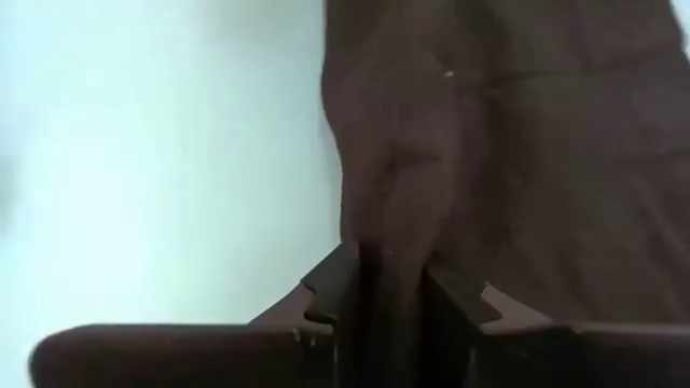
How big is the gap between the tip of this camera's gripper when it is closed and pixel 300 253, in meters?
0.08

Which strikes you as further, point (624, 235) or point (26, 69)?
point (26, 69)

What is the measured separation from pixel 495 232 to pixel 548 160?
0.04 meters

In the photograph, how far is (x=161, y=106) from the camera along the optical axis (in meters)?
0.20

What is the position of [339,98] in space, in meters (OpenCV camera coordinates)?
(-0.005, -0.047, 0.167)

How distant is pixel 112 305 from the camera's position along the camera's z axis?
0.610 feet

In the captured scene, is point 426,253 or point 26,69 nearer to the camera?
point 426,253

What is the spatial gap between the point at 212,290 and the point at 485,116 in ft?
0.53

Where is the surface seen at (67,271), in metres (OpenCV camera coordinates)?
(-0.158, 0.042, 0.194)

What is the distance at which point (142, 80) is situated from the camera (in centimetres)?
21.0

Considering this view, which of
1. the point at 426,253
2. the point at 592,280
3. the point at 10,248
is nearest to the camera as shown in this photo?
the point at 426,253

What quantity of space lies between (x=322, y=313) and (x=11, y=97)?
0.28 m

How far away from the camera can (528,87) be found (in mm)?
168

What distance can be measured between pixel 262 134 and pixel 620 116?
0.18m

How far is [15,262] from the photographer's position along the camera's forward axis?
0.654 ft

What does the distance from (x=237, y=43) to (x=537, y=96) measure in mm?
166

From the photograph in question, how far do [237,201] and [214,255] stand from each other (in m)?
0.03

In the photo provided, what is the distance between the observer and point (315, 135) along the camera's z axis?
186mm

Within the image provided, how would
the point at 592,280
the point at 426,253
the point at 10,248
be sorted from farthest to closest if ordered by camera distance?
1. the point at 10,248
2. the point at 592,280
3. the point at 426,253

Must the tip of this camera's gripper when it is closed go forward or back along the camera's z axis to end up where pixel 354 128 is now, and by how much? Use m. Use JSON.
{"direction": "forward", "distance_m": 0.047}

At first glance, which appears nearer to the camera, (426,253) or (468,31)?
(426,253)

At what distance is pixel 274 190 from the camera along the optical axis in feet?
0.61

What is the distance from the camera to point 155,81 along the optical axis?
0.684ft

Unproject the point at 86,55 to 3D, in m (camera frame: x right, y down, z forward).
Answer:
(-0.167, -0.089, 0.219)

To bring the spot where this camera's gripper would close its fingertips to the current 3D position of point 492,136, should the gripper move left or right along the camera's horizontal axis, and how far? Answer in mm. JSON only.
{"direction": "right", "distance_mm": 56}

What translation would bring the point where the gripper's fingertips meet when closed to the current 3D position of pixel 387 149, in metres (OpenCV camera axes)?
(0.005, -0.038, 0.035)

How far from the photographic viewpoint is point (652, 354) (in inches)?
1.33
